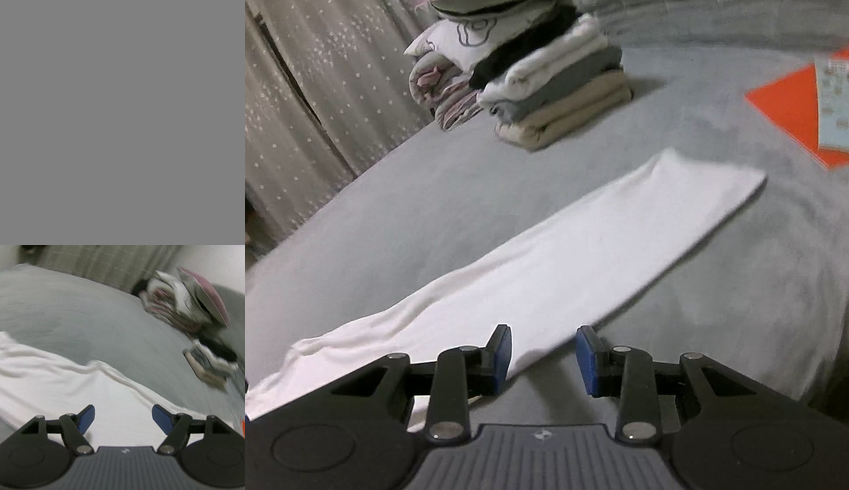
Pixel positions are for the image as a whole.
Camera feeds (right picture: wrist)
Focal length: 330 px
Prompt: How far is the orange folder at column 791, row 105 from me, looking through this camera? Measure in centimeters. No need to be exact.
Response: 23 centimeters

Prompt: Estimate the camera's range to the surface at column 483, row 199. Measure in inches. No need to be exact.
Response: 16 inches

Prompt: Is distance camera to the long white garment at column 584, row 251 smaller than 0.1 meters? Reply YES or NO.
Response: NO

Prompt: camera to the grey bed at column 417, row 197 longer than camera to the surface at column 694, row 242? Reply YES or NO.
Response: YES

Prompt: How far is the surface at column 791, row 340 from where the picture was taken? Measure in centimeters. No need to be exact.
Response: 12 centimeters

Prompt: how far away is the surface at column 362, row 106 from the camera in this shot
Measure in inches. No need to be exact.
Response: 82 inches

